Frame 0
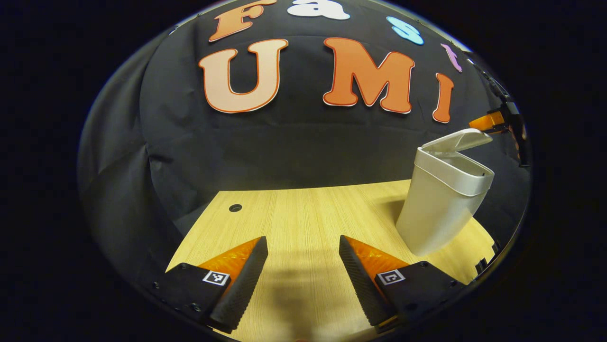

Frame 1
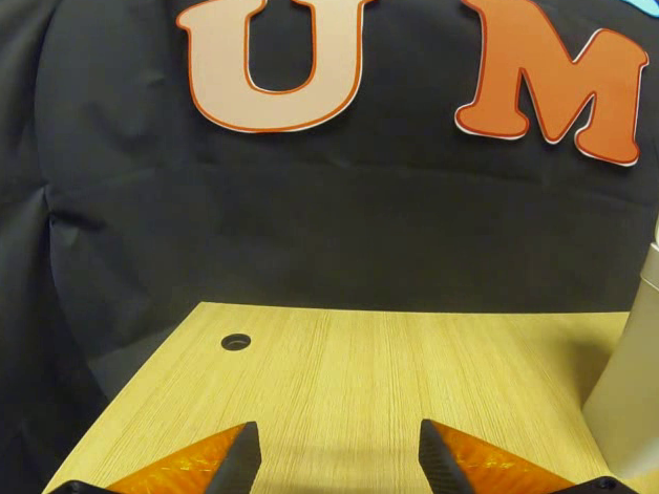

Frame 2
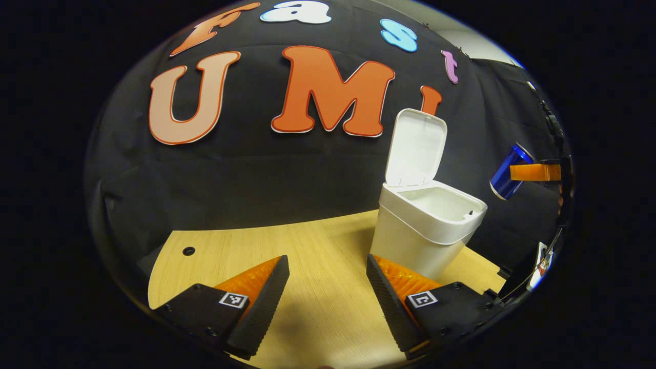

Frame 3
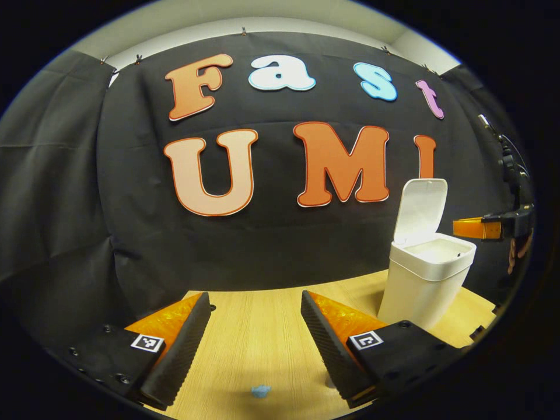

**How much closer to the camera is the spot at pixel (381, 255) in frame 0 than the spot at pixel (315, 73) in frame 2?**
22.1 centimeters

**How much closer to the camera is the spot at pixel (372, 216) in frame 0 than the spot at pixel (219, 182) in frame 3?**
9.8 centimeters

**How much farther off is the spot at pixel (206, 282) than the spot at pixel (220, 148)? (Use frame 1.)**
11.9 centimeters

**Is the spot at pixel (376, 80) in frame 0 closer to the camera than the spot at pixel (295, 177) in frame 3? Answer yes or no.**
Yes

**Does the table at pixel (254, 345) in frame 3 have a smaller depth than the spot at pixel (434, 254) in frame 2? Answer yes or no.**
No

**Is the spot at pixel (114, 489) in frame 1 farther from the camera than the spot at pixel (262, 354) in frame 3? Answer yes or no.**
No

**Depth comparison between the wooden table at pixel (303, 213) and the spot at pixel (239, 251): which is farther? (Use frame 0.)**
The wooden table at pixel (303, 213)

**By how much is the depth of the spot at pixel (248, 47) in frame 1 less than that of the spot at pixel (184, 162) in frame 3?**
13.1 centimeters

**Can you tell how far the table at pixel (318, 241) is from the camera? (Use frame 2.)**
49.9 centimeters

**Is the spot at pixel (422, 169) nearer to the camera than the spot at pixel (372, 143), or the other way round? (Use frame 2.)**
The spot at pixel (422, 169)

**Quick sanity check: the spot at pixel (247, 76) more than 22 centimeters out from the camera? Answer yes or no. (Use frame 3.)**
Yes

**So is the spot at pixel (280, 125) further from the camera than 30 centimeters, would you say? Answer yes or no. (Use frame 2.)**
Yes

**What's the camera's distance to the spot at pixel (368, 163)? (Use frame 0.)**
55.3 centimeters

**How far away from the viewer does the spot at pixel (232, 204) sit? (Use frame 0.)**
52.6 centimeters

